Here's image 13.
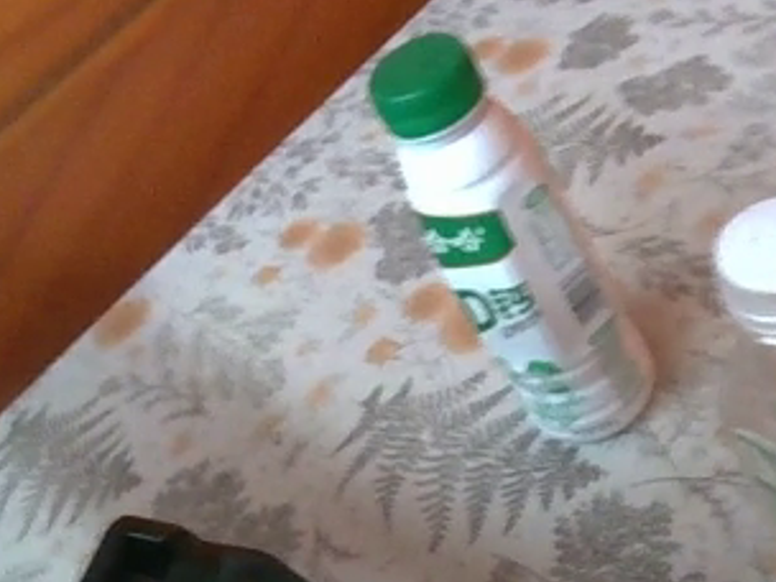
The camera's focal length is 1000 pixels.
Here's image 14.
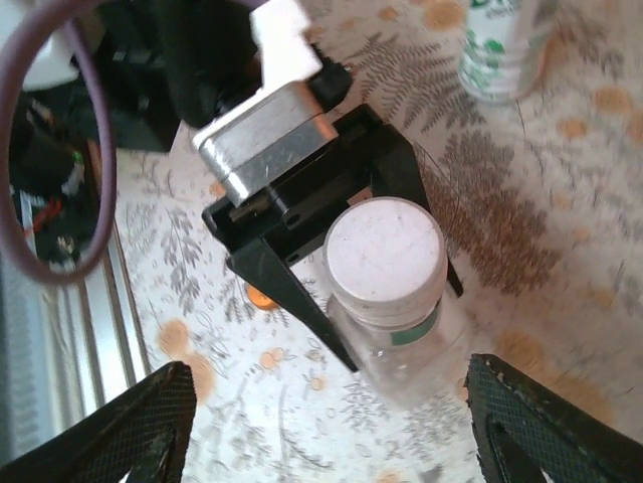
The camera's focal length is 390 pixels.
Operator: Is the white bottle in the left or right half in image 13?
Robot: Right.
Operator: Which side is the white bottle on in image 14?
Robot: Right.
